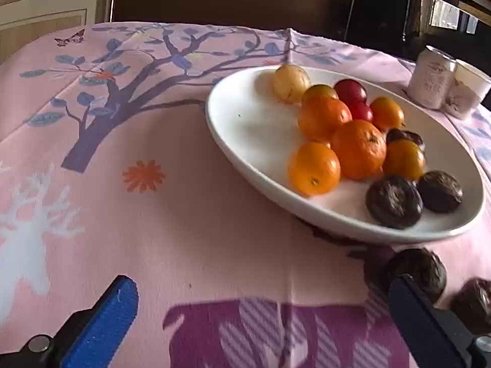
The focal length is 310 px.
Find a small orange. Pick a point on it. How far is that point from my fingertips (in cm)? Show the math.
Where the fingertips would meet: pixel (261, 274), depth: about 13.1 cm
Small orange: pixel (312, 165), depth: about 19.5 cm
Forward = object depth - fingertip depth = 19.5 - 13.1 = 6.4 cm
Right of the fingertips: about 3.2 cm
Down from the fingertips: about -5.3 cm
Distance = sqrt(forward^2 + right^2 + down^2) = sqrt(6.4^2 + 3.2^2 + (-5.3)^2) = 8.9 cm
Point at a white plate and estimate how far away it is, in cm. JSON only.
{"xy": [256, 130], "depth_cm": 27.0}
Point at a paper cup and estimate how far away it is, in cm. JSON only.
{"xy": [469, 87], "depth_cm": 38.5}
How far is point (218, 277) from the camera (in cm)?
16.9
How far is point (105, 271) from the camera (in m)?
0.156
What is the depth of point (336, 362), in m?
0.142
